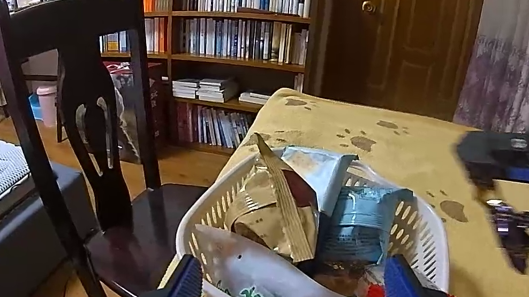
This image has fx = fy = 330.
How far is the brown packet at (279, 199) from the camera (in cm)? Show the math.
True span ~ 4.2 cm
Edge pixels: (243, 186), (318, 213)
Apparent span = sqrt((318 - 243)**2 + (213 - 186)**2) = 80 px
Depth = focal length * true span / apparent span = 330 * 4.2 / 80 = 17.3 cm
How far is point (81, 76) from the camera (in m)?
0.548
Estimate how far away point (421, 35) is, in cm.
158.6
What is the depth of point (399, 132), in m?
0.541
